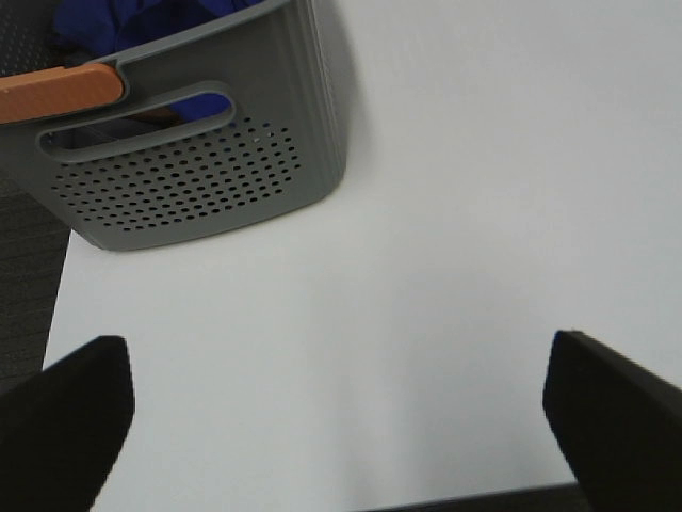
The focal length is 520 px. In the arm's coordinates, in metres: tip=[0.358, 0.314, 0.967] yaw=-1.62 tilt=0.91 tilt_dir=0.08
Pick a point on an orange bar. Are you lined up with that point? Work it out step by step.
Orange bar: pixel (59, 90)
Going straight down, the gripper lands at: (396, 483)
Gap right in the picture ≈ -0.159 m
Gap up in the picture ≈ 0.174 m
Picture right, in the arm's axes = (cos(yaw), sin(yaw)) = (cos(-1.62), sin(-1.62)) = (-0.049, -0.999)
Picture up, in the arm's axes = (-sin(yaw), cos(yaw)) = (0.999, -0.049)
Move = gap right × picture right + gap up × picture up = -0.159 × (-0.049, -0.999) + 0.174 × (0.999, -0.049) = (0.182, 0.150) m
Target = tip + move = (0.358, 0.314) + (0.182, 0.150) = (0.540, 0.464) m
Length of the move = √(0.182² + 0.150²) = 0.236 m
Lined up (within 0.02 m)? 0.236 ≥ 0.02, so no
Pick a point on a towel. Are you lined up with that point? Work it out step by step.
Towel: pixel (128, 24)
Going straight down, the gripper lands at: (396, 483)
Gap right in the picture ≈ -0.202 m
Gap up in the picture ≈ 0.349 m
Picture right, in the arm's axes = (cos(yaw), sin(yaw)) = (cos(-1.62), sin(-1.62)) = (-0.049, -0.999)
Picture up, in the arm's axes = (-sin(yaw), cos(yaw)) = (0.999, -0.049)
Move = gap right × picture right + gap up × picture up = -0.202 × (-0.049, -0.999) + 0.349 × (0.999, -0.049) = (0.359, 0.185) m
Target = tip + move = (0.358, 0.314) + (0.359, 0.185) = (0.717, 0.499) m
Length of the move = √(0.359² + 0.185²) = 0.404 m
Lined up (within 0.02 m)? 0.404 ≥ 0.02, so no
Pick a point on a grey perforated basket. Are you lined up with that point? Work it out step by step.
Grey perforated basket: pixel (201, 181)
Going straight down, the gripper lands at: (396, 483)
Gap right in the picture ≈ -0.125 m
Gap up in the picture ≈ 0.191 m
Picture right, in the arm's axes = (cos(yaw), sin(yaw)) = (cos(-1.62), sin(-1.62)) = (-0.049, -0.999)
Picture up, in the arm's axes = (-sin(yaw), cos(yaw)) = (0.999, -0.049)
Move = gap right × picture right + gap up × picture up = -0.125 × (-0.049, -0.999) + 0.191 × (0.999, -0.049) = (0.197, 0.116) m
Target = tip + move = (0.358, 0.314) + (0.197, 0.116) = (0.555, 0.430) m
Length of the move = √(0.197² + 0.116²) = 0.229 m
Lined up (within 0.02 m)? 0.229 ≥ 0.02, so no
